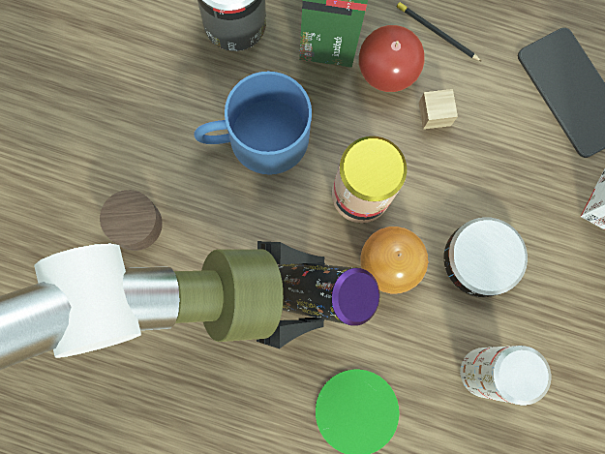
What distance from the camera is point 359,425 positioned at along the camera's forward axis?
774mm

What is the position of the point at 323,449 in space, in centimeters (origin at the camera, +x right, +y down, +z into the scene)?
(2.3, 23.7, 77.3)

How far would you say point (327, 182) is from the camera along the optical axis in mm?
825

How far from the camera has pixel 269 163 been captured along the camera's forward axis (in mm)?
776

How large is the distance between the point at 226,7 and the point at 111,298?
0.336m

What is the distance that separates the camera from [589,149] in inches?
32.73

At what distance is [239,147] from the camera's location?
2.488ft

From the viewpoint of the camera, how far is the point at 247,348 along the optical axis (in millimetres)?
789

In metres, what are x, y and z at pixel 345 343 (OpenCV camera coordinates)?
(0.046, 0.127, 0.793)

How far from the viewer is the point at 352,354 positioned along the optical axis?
0.791m

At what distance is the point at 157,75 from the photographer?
2.763 feet

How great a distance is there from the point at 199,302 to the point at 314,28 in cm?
32.3

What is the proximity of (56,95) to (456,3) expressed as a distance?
0.484m

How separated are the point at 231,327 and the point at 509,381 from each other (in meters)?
0.256
